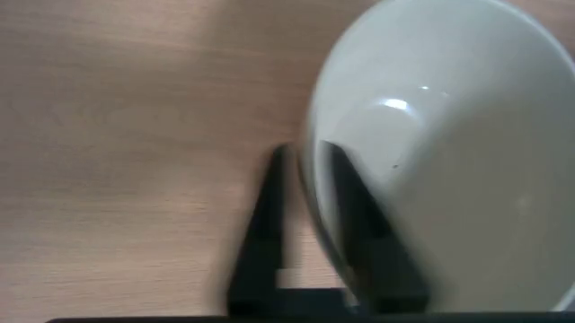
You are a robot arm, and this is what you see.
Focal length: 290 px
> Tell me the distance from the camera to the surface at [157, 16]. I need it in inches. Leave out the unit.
6.3
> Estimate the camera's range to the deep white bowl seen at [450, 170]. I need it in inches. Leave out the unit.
6.3
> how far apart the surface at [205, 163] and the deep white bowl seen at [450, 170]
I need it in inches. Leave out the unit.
5.5
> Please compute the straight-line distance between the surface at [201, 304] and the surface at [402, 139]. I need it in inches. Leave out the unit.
5.9
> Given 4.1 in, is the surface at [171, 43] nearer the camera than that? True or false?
false
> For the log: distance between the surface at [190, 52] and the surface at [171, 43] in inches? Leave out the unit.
0.4
